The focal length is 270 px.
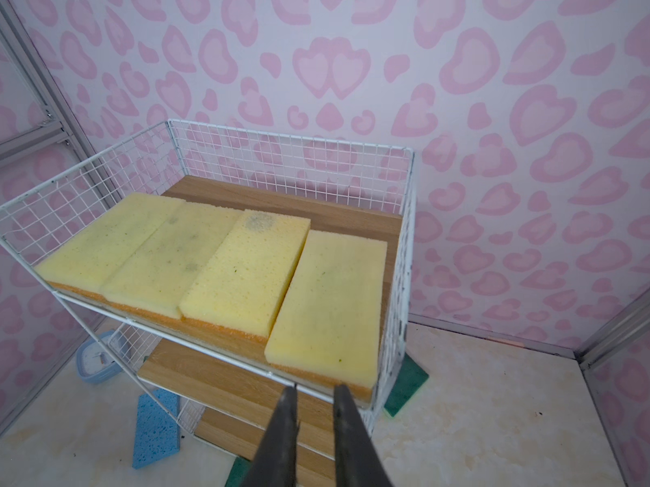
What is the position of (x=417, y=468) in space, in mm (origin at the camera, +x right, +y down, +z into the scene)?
(160, 369, 484)

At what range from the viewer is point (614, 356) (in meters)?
0.568

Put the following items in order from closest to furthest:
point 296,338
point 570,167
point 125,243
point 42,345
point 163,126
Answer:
1. point 296,338
2. point 125,243
3. point 570,167
4. point 163,126
5. point 42,345

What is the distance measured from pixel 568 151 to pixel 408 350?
44.8cm

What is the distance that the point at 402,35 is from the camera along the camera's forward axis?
0.378 meters

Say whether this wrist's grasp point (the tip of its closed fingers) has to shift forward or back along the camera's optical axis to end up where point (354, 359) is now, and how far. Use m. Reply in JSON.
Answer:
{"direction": "forward", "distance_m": 0.074}

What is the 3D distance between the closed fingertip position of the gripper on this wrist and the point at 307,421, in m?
0.252

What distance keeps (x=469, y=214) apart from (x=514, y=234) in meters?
0.089

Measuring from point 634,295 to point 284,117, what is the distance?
2.338 feet

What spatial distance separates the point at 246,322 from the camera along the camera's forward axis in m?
0.188

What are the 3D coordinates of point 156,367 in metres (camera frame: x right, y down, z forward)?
(-0.224, 0.154, 0.351)

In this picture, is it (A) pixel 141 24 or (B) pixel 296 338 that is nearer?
(B) pixel 296 338

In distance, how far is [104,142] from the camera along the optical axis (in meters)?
0.615

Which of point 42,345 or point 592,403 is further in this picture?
point 42,345

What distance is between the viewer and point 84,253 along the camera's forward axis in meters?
0.229

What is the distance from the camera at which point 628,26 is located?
1.073ft

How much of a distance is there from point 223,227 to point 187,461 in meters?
0.473

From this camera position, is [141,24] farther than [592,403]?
No

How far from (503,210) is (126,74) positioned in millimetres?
731

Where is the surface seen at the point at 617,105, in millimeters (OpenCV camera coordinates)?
(376, -166, 369)

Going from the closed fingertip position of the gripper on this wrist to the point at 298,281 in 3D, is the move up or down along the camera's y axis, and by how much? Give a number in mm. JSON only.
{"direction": "up", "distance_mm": 24}

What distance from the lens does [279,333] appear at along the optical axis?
181 millimetres

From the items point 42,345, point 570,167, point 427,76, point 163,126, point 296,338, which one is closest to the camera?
point 296,338

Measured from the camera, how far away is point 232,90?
18.86 inches

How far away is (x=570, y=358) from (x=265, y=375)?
2.438 feet

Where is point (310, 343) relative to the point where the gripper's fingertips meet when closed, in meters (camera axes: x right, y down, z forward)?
(-0.006, 0.010, 0.081)

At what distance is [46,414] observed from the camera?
0.528 m
